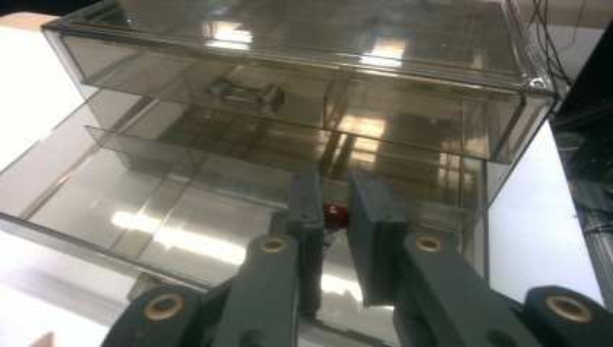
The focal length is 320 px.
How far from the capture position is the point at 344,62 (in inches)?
4.91

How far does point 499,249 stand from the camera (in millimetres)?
184

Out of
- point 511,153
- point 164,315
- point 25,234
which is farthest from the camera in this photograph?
point 25,234

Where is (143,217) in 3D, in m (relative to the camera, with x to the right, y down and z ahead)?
(-0.107, 0.029, 0.206)

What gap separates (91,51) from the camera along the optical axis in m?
0.163

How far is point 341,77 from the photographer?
12.8 cm

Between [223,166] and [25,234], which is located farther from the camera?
[223,166]

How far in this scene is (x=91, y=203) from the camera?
21.6 cm

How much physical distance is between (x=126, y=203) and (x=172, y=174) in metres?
0.037

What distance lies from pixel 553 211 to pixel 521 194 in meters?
0.020

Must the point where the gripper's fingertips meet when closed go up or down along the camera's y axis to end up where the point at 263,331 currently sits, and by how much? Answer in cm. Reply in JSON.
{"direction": "down", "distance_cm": 1.7}

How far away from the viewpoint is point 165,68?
0.154m

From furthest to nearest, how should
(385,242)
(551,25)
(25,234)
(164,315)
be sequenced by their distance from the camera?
(551,25) → (25,234) → (385,242) → (164,315)

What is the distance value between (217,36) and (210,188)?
0.102 meters

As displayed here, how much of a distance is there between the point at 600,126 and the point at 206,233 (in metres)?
1.181

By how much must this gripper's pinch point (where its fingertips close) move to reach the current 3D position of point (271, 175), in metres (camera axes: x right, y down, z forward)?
(-0.029, -0.005, 0.074)

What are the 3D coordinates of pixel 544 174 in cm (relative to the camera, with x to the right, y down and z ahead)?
(17.2, 0.1, 22.5)

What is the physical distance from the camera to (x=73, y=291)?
172mm

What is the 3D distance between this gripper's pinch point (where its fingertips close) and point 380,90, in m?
0.047

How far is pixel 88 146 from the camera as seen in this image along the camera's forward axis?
0.192m

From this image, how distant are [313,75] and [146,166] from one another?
0.504ft

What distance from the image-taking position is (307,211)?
7.9cm

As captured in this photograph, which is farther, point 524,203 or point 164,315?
point 524,203

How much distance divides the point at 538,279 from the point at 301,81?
16.6cm

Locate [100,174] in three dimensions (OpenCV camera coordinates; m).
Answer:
(-0.155, 0.001, 0.236)

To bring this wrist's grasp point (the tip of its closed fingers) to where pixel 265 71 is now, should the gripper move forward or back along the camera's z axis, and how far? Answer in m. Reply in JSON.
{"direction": "forward", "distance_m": 0.024}
